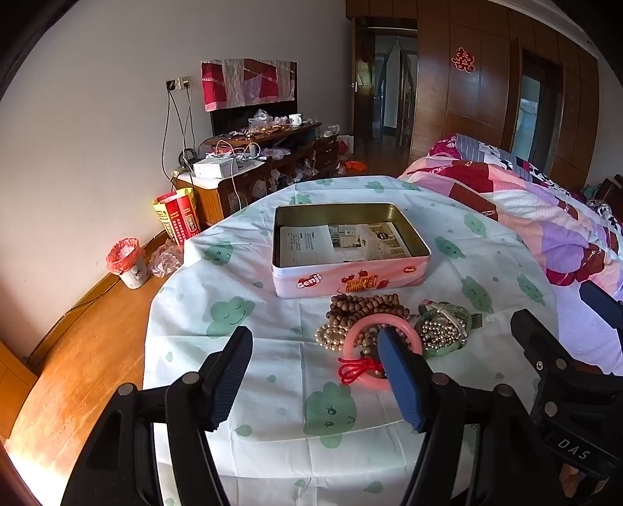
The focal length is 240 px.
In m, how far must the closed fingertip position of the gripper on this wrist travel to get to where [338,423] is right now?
0.10

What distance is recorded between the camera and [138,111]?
84.9 cm

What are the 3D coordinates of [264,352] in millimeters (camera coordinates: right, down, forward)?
(-47, 80, 215)

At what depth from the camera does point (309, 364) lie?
0.21 meters

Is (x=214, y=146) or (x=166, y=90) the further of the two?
(x=214, y=146)

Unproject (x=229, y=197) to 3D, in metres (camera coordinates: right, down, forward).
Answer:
(-0.464, -0.388, 1.227)

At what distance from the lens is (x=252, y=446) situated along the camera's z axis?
0.14 meters

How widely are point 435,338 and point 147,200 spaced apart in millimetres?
1565

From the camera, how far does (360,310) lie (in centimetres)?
24.3

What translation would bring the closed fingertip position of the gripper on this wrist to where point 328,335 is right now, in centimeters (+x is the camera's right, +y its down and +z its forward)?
(1.5, 3.4, 10.7)

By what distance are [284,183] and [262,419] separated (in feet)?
5.59

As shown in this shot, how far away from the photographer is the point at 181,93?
1.01m

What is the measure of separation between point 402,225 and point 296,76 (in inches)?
77.86

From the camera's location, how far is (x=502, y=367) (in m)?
0.18

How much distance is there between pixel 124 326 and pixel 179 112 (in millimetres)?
1282

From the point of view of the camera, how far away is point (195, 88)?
1065 millimetres

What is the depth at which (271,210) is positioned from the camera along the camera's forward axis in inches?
16.89

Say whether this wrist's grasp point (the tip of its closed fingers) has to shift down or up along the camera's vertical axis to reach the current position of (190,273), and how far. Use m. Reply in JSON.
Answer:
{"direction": "up", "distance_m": 0.027}

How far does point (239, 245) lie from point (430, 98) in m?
3.14

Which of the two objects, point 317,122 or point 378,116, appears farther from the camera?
point 378,116

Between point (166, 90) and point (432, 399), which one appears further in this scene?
point (166, 90)

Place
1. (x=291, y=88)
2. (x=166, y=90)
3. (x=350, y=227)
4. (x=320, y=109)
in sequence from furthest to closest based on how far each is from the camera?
(x=320, y=109)
(x=291, y=88)
(x=166, y=90)
(x=350, y=227)

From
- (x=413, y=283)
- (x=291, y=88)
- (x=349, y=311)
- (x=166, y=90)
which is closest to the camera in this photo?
(x=349, y=311)

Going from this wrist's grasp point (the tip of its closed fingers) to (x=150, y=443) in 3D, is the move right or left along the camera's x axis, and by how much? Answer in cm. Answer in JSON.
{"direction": "left", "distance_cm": 5.7}

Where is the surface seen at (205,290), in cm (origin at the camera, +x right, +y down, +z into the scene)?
(-13.1, 2.6, 26.7)

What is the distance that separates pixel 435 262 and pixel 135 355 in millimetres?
1184

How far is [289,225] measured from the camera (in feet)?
1.27
